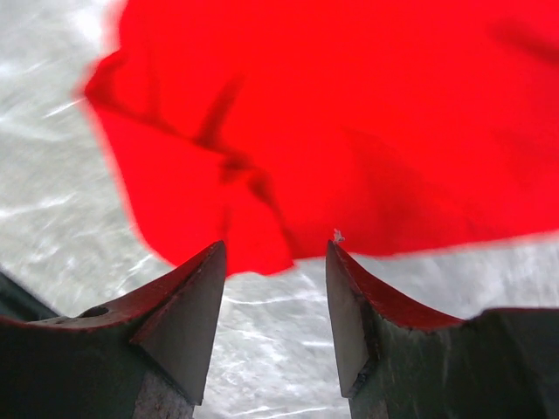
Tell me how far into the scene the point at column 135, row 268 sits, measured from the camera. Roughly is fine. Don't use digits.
twenty-three centimetres
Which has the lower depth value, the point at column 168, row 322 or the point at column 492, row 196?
the point at column 168, row 322
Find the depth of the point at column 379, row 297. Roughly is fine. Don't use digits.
nine centimetres
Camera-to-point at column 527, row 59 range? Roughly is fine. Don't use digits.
fifteen centimetres
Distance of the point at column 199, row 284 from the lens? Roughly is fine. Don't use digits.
eleven centimetres
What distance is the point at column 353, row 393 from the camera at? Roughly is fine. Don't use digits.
nine centimetres
